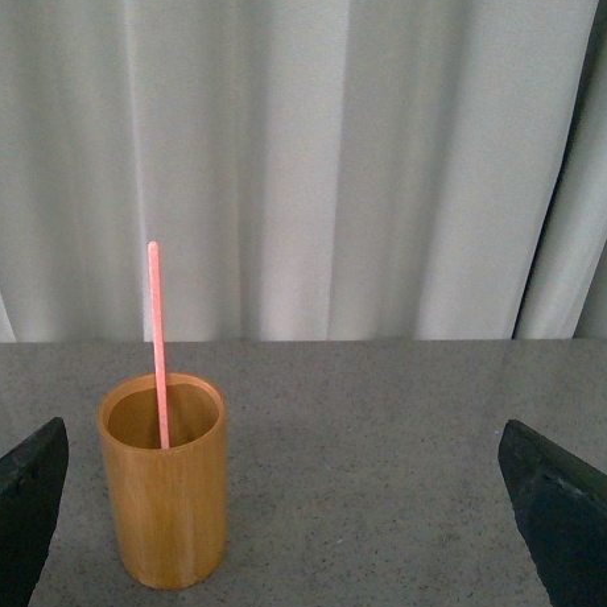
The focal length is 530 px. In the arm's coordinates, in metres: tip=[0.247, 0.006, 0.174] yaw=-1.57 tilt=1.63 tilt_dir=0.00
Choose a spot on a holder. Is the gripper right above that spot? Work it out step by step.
Holder: at (162, 488)
Going straight down, the gripper lands: below the picture
Gap right in the picture ≈ -0.054 m
Gap up in the picture ≈ 0.158 m
Picture right, in the arm's axes = (cos(yaw), sin(yaw)) = (cos(-1.57), sin(-1.57)) = (0.001, -1.000)
Picture up, in the arm's axes = (-sin(yaw), cos(yaw)) = (1.000, 0.001)
Move = gap right × picture right + gap up × picture up = -0.054 × (0.001, -1.000) + 0.158 × (1.000, 0.001) = (0.158, 0.054) m
New position = tip + move = (0.247, 0.006) + (0.158, 0.054) = (0.405, 0.060) m
Length of the move = √(0.158² + 0.054²) = 0.167 m
Lined up (within 0.02 m)? 0.167 ≥ 0.02, so no
